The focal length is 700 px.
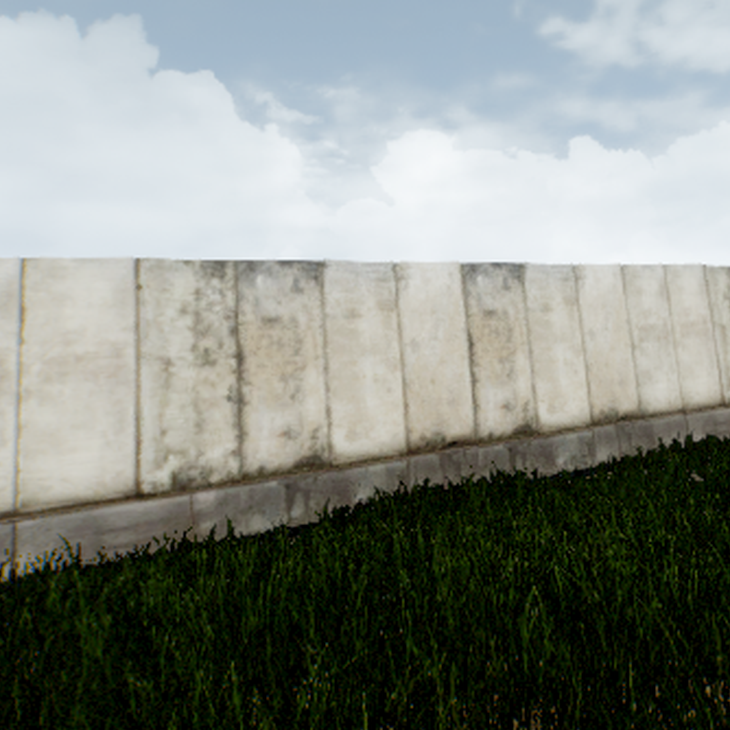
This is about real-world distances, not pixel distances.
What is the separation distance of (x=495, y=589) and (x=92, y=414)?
5.90 meters

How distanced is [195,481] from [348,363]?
2527mm

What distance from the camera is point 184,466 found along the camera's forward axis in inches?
384

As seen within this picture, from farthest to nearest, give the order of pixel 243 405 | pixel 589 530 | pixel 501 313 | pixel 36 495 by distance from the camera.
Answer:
pixel 501 313, pixel 243 405, pixel 36 495, pixel 589 530

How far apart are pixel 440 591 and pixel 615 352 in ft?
27.7

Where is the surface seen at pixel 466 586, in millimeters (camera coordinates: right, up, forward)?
(780, -1599, 5432)

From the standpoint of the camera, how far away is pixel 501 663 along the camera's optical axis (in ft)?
14.3

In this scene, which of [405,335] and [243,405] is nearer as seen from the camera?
[243,405]

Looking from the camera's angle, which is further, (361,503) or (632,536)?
(361,503)

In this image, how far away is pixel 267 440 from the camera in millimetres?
10160

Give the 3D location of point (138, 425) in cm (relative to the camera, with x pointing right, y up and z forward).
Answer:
(-272, -67, 955)

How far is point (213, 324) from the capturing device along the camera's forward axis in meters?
9.93

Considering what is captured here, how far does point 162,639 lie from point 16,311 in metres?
5.10

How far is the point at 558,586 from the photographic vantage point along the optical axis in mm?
4952

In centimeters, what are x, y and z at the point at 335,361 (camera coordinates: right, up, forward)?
(-38, 9, 1057)

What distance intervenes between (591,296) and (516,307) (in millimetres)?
1750

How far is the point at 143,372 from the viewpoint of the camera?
9580 mm

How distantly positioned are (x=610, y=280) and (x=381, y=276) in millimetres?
4824

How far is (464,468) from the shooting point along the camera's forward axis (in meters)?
11.3

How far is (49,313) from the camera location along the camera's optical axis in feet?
30.2

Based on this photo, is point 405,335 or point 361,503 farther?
point 405,335

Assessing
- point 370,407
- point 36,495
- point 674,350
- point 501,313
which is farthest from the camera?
point 674,350

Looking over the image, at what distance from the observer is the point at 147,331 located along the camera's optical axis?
9.61m
